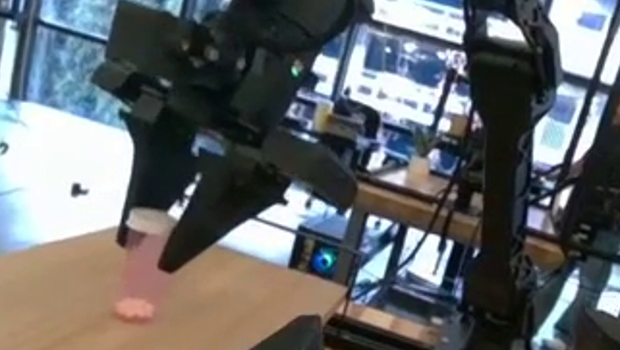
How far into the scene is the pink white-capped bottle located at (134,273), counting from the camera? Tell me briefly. 37 centimeters from the camera.
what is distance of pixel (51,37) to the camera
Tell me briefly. About 485 centimeters from the camera.
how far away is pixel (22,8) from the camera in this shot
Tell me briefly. Roughly 452 centimeters from the viewpoint.
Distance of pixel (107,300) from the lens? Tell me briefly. Pixel (107,300) sits about 39 centimeters away.
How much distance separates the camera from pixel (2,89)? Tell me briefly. Approximately 454 centimeters.
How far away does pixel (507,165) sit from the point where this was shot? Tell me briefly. Its depth is about 62 centimeters.
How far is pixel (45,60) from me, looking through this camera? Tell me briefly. The depth is 486 centimeters.
